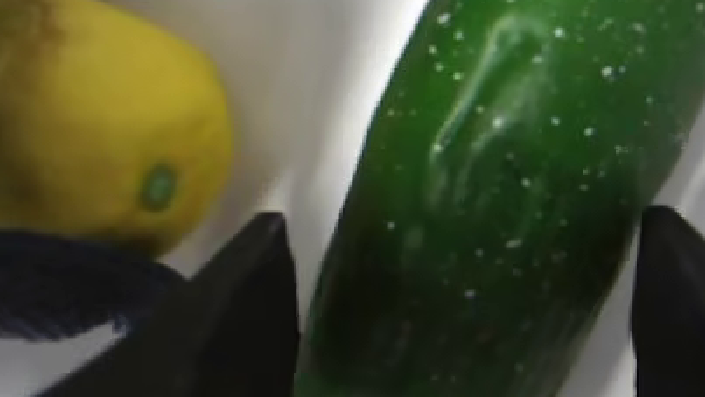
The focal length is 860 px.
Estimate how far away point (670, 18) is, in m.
0.113
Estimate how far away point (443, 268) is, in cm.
11.5
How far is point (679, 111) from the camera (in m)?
0.119
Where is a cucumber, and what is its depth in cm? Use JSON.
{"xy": [550, 158], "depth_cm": 11.2}
